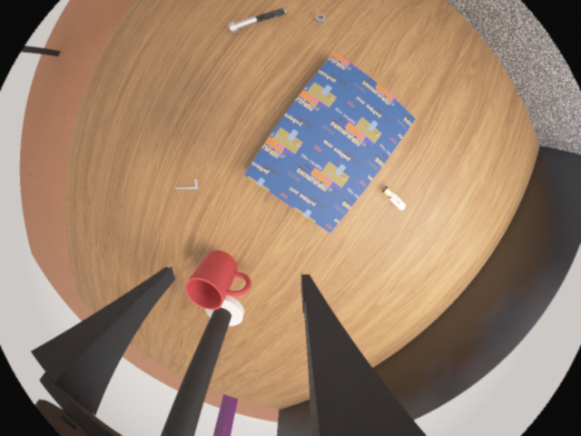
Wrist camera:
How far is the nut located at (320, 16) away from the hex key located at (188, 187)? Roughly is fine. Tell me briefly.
About 15in.
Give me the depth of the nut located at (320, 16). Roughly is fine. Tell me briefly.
The depth is 8in.
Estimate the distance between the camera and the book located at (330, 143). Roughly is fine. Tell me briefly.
Around 10in.
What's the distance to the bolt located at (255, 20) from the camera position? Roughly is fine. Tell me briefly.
Around 8in.
